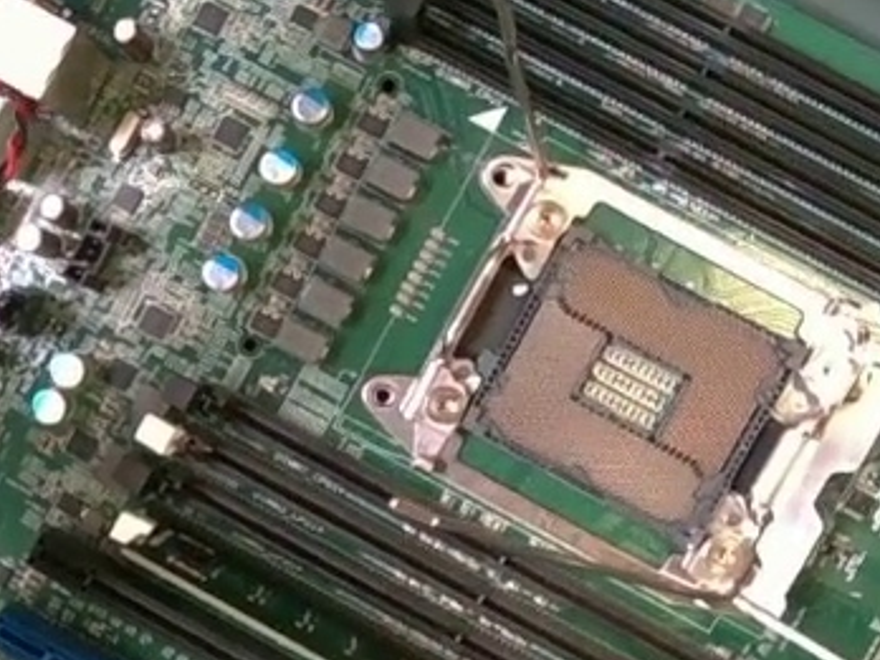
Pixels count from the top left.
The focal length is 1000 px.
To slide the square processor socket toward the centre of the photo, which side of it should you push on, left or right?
right

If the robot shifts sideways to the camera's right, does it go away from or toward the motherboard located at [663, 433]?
toward

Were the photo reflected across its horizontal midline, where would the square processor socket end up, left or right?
right

